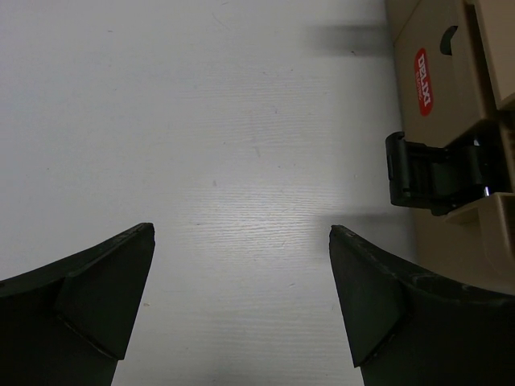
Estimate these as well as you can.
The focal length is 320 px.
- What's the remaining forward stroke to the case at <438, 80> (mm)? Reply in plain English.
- Roughly 190 mm.
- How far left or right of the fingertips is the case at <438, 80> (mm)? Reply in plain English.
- 180 mm right or so.
